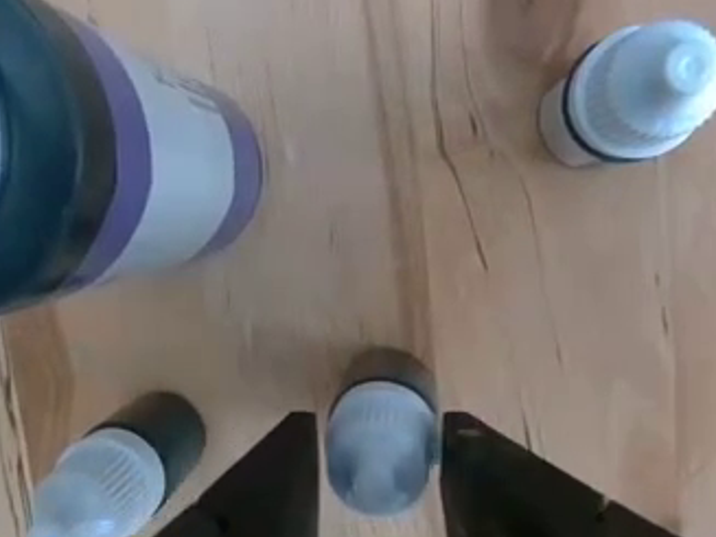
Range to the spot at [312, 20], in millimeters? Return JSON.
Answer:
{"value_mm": 133}
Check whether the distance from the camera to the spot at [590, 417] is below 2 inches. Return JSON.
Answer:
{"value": false}
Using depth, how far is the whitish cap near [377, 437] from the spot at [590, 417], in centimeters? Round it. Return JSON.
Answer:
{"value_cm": 5}
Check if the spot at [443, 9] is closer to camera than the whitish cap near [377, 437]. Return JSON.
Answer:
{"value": false}
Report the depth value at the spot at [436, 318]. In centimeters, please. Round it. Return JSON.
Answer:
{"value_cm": 14}
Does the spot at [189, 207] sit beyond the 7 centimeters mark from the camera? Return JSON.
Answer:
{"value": true}
